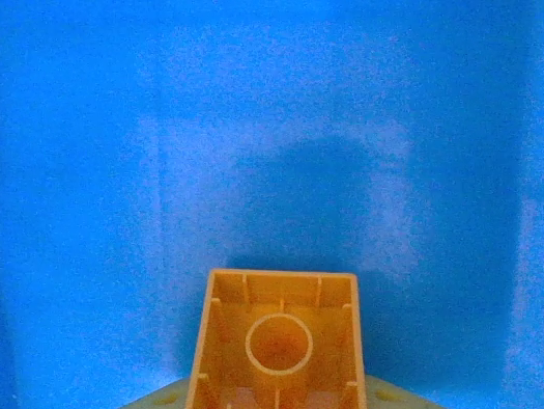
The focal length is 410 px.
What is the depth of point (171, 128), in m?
0.10
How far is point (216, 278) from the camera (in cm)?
8.9
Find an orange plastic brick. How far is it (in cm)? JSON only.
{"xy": [277, 388], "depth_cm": 7.9}
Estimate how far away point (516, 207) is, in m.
0.09
